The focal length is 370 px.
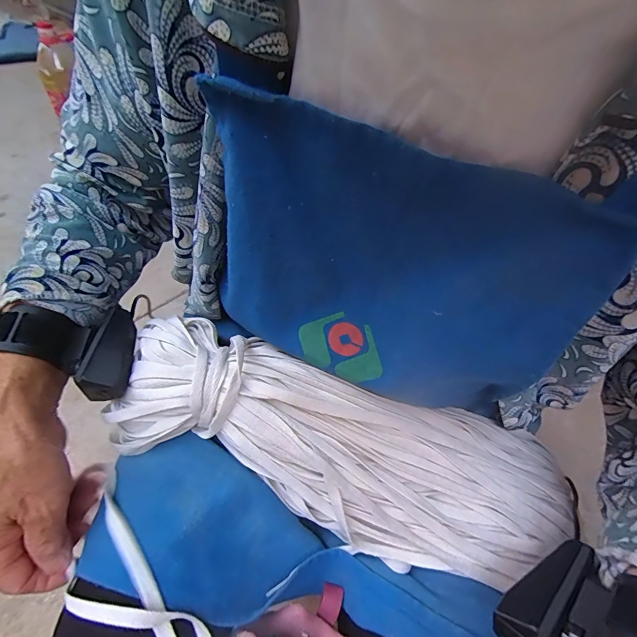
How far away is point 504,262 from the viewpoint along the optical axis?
182 mm

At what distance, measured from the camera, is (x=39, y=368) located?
9.91 inches

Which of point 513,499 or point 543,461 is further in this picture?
point 543,461

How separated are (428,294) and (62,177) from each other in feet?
0.92

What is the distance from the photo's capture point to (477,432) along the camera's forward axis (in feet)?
0.96

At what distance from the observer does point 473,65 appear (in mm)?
140

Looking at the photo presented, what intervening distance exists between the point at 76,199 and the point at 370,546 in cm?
33.7

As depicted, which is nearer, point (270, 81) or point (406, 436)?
point (270, 81)

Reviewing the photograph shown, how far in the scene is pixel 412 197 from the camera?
0.19 m

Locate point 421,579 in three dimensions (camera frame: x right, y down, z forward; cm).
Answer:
(7.1, 18.1, 25.4)

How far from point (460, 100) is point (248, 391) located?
8.32 inches

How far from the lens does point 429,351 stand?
231 mm

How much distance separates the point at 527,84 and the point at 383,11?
63 mm

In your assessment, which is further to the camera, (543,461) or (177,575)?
(543,461)

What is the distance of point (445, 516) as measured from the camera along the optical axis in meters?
0.26

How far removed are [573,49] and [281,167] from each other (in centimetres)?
12.9

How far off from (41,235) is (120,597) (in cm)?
24.8

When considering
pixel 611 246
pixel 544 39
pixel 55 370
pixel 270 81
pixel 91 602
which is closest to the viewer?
pixel 544 39

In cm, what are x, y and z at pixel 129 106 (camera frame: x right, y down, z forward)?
(-11.9, -13.4, 23.1)

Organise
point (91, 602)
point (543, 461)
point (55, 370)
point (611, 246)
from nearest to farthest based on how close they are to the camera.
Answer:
point (611, 246) → point (91, 602) → point (55, 370) → point (543, 461)

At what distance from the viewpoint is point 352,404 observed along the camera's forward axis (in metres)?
0.28

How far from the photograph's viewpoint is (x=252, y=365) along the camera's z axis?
0.927ft

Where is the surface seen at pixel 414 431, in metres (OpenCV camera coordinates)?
(0.072, 0.085, 0.276)
